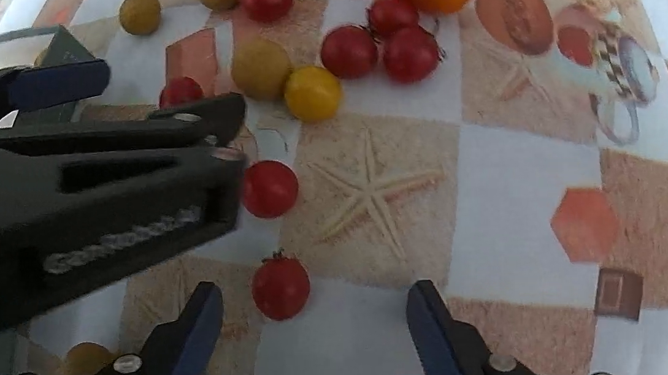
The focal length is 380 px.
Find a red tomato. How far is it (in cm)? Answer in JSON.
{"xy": [280, 286], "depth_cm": 12.1}
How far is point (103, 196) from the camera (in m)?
0.061
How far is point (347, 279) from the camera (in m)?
0.131
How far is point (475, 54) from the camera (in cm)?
14.8
